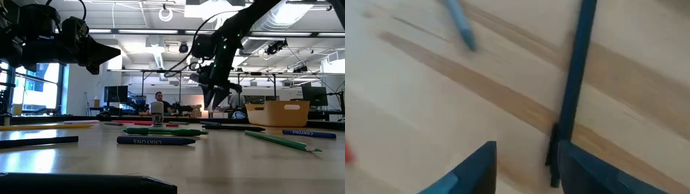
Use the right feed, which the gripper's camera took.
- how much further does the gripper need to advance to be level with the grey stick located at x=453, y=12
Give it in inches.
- The grey stick located at x=453, y=12 lies ahead of the gripper tips, along the gripper axis, by 3.4 in.
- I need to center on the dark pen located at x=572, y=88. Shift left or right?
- In this image, the dark pen located at x=572, y=88 sits on the gripper's right.
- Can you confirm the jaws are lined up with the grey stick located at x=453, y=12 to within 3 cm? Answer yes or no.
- No.
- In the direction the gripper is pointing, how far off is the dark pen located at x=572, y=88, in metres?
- Depth-wise, along the approach, the dark pen located at x=572, y=88 lies in front of the fingers by 0.062 m.
